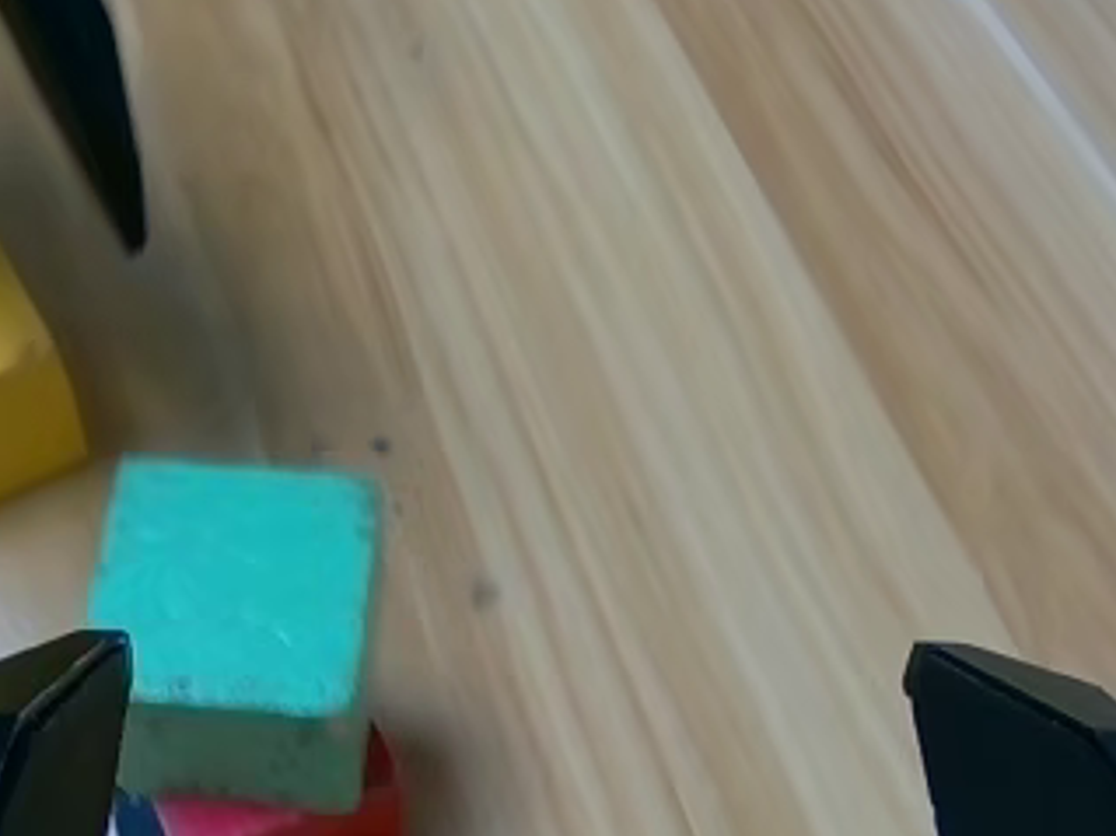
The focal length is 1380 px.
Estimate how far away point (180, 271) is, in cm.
33.7
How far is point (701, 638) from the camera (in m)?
0.29
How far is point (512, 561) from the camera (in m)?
0.29
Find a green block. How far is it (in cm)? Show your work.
Pixel: (232, 568)
Endpoints: (218, 791), (243, 471)
Size in pixels = sqrt((243 - 218)**2 + (791 - 471)**2) = 321 px
Actual size ~ 5.2 cm
Depth = focal length * actual size / size in pixels = 1380 * 5.2 / 321 = 22.4 cm
